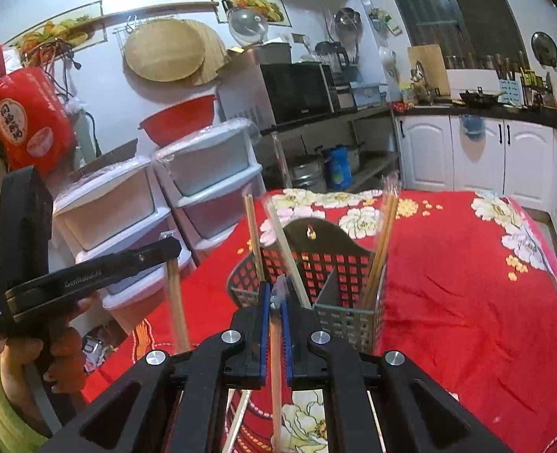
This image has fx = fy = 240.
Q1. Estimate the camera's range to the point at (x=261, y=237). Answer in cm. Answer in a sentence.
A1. In camera coordinates, the point at (x=261, y=237) has a depth of 59.5 centimetres.

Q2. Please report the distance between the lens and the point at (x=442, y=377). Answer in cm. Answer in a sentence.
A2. The point at (x=442, y=377) lies at roughly 18.3 centimetres from the camera.

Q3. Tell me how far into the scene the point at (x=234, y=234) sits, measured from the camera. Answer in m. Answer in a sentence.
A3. In camera coordinates, the point at (x=234, y=234) has a depth of 0.653 metres.

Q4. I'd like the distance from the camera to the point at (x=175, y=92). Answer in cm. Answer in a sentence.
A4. The distance between the lens and the point at (x=175, y=92) is 88.5 centimetres.

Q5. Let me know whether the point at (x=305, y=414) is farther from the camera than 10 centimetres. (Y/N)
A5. Y

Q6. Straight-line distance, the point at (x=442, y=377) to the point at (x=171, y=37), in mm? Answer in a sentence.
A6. The distance of the point at (x=442, y=377) from the point at (x=171, y=37) is about 1356 millimetres.

